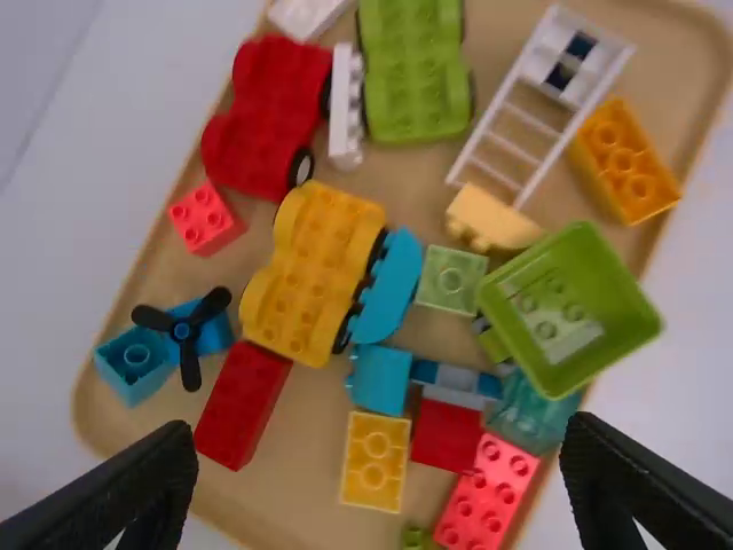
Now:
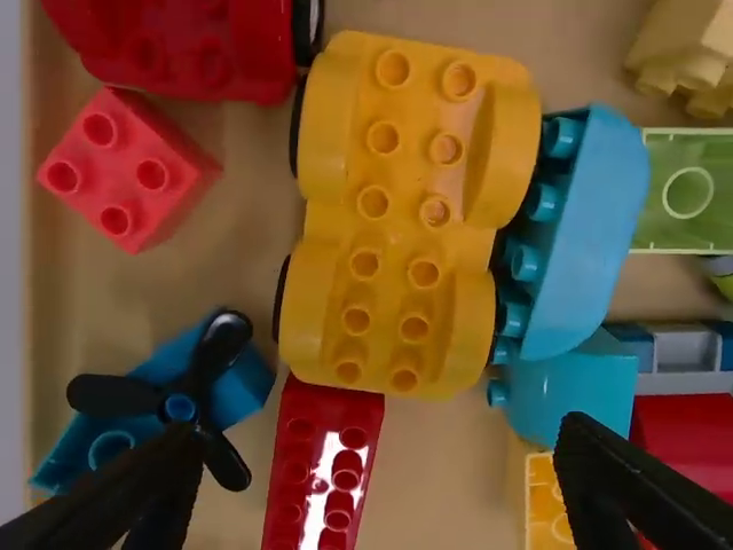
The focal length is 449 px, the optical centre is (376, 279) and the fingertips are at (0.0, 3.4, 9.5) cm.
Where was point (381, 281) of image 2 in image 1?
[299, 291]
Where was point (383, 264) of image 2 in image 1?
[300, 282]
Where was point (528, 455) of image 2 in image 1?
[351, 412]
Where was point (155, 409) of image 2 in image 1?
[169, 329]
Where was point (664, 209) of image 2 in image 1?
[441, 286]
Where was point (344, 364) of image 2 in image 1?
[267, 329]
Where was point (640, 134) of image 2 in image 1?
[428, 246]
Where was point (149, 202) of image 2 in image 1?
[207, 230]
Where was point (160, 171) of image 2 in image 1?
[217, 218]
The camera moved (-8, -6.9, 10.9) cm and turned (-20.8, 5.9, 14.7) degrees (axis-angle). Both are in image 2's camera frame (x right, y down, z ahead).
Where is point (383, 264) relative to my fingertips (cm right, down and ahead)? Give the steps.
In image 1: (300, 282)
Lens distortion: small
Without the rotation = (300, 282) rotated by (20.8, -5.9, -14.7) degrees = (227, 140)
Shift in x = 227 - 383 = -156 px
Pixels from centre = 227 - 376 = -149 px
Depth = (focal length * move right - pixels from centre * move ahead) / shift = (449 * (-8) - (-149) * 10.9) / (-156) = (-3592 - (-1624.1)) / (-156) = -1967.9 / (-156) = 12.6 cm
Right of the camera = (x - centre x) * depth / focal length = (383 - 376) * 12.6 / 449 = 0.2 cm
Down from the camera = (y - centre y) * depth / focal length = (264 - 279) * 12.6 / 449 = -0.4 cm
From the fingertips = (right, down, depth) - fingertips = (0.2, -0.4, 12.6) - (0.0, 3.4, 9.5) = (0.2, -3.8, 3.1) cm
Between the fingers? no
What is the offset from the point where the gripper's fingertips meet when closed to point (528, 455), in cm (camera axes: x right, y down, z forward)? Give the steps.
In image 1: (351, 412)
Lens distortion: small
Without the rotation = (351, 412) rotated by (20.8, -5.9, -14.7) degrees = (319, 255)
Shift in x = 319 - 528 = -209 px
Pixels from centre = 319 - 376 = -57 px
Depth = (focal length * move right - pixels from centre * move ahead) / shift = (449 * (-8) - (-57) * 10.9) / (-209) = (-3592 - (-621.3)) / (-209) = -2970.7 / (-209) = 14.2 cm
Right of the camera = (x - centre x) * depth / focal length = (528 - 376) * 14.2 / 449 = 4.8 cm
Down from the camera = (y - centre y) * depth / focal length = (455 - 279) * 14.2 / 449 = 5.6 cm
From the fingertips = (right, down, depth) - fingertips = (4.8, 5.6, 14.2) - (0.0, 3.4, 9.5) = (4.8, 2.2, 4.7) cm
Between the fingers? no
